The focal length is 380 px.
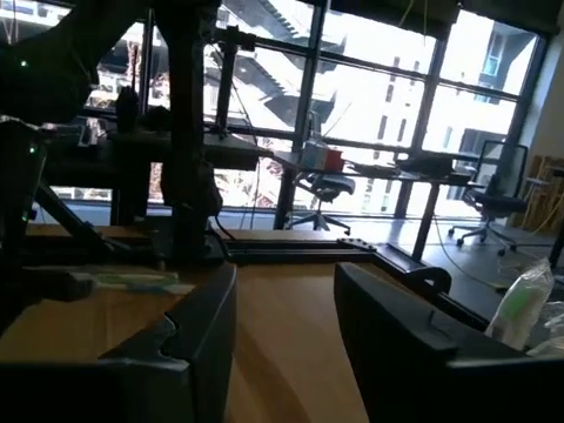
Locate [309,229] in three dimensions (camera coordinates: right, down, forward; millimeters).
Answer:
(260, 176, 3699)

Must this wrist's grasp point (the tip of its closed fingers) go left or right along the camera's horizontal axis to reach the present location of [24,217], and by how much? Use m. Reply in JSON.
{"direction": "left", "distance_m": 0.219}

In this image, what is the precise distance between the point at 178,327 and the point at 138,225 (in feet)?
2.312

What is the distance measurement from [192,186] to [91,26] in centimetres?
27.1

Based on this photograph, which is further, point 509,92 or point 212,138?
point 509,92

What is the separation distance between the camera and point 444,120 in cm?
440.8

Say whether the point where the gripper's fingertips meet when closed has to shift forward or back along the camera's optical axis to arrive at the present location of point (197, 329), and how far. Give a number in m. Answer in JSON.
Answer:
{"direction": "back", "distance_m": 0.043}

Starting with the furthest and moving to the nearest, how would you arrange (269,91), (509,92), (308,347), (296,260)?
1. (509,92)
2. (269,91)
3. (296,260)
4. (308,347)

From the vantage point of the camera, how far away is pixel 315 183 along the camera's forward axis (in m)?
3.539

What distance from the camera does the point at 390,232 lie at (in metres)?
3.969

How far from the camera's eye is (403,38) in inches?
155.98

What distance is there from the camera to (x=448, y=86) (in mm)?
4301

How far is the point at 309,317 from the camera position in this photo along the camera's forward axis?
0.526 metres

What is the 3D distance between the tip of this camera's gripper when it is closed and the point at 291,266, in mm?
589

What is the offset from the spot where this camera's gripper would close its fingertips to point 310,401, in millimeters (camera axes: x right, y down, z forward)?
(25, 167, 262)

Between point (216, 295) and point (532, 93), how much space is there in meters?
5.589

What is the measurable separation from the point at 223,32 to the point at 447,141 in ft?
12.362

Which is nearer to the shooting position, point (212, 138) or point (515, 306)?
point (515, 306)

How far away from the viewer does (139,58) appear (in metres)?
2.993

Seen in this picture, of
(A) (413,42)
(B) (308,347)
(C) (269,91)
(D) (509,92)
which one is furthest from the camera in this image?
(D) (509,92)

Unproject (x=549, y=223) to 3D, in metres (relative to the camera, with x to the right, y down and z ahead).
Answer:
(2.832, 0.132, 4.215)

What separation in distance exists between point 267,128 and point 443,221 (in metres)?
2.208

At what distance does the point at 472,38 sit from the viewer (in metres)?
4.231

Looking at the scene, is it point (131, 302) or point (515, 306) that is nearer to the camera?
point (515, 306)

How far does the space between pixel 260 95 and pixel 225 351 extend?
3.738 m

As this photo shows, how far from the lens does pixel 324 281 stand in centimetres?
65.1

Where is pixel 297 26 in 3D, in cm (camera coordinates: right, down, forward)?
(14.5, -174.0, 358.0)
